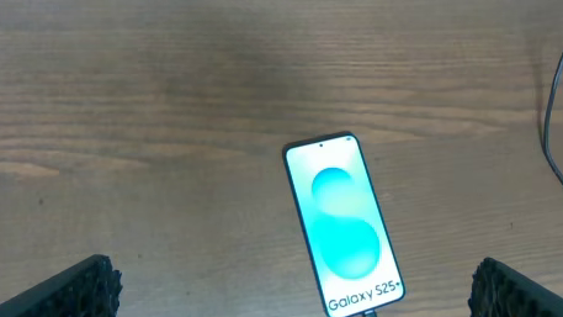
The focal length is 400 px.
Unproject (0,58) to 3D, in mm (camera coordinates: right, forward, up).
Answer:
(-255, 367, 91)

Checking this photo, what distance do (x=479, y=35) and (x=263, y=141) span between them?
29.5cm

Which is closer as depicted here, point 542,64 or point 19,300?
point 19,300

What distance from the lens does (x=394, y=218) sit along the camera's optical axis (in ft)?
1.26

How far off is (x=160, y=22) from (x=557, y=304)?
16.00 inches

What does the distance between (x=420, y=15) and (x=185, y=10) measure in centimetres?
26.6

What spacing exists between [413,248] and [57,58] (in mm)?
378

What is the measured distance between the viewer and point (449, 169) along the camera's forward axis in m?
0.41

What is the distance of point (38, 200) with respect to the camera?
341 millimetres

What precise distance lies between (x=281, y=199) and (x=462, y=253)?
0.18m

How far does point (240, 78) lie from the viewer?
39.8 centimetres

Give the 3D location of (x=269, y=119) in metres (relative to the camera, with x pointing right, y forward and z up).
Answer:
(-0.012, 0.391, 0.039)

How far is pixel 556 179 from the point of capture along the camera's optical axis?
0.42 meters

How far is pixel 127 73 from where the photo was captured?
1.251ft

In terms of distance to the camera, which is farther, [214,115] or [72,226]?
[214,115]

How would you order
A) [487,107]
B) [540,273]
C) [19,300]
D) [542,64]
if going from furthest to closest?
1. [542,64]
2. [487,107]
3. [540,273]
4. [19,300]

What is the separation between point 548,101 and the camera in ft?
1.47

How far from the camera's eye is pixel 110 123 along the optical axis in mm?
367

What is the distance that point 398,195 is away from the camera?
0.39 m

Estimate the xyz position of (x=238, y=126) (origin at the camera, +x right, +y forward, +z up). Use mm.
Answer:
(-41, 384, 31)

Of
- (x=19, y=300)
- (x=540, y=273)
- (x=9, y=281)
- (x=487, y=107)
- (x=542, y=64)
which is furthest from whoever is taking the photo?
(x=542, y=64)

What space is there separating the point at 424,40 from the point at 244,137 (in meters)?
0.24

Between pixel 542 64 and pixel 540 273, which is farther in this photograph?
pixel 542 64
